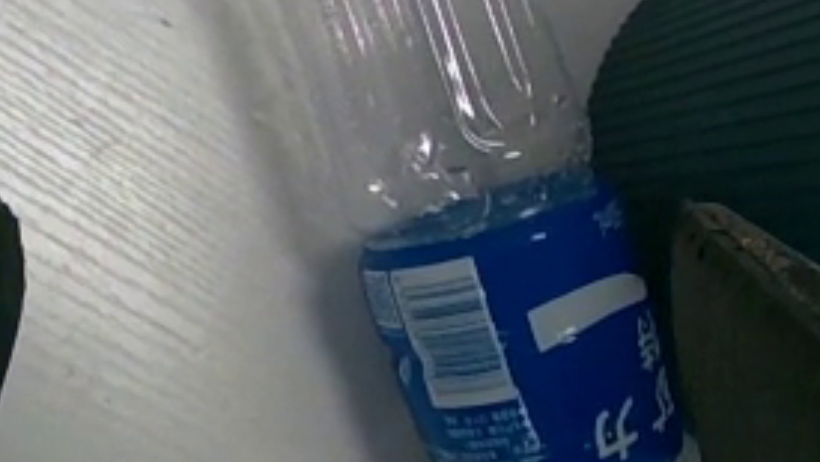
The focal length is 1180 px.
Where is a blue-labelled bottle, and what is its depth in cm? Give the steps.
Location: (514, 320)
Opposite edges: (368, 295), (618, 207)
Size in pixels = sqrt((618 - 368)**2 + (295 - 207)**2) = 265 px
Actual size ~ 6.1 cm
Depth = focal length * actual size / size in pixels = 1180 * 6.1 / 265 = 27.2 cm
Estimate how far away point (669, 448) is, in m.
0.271
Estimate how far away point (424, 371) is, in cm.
26.8
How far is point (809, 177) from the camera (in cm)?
25.9
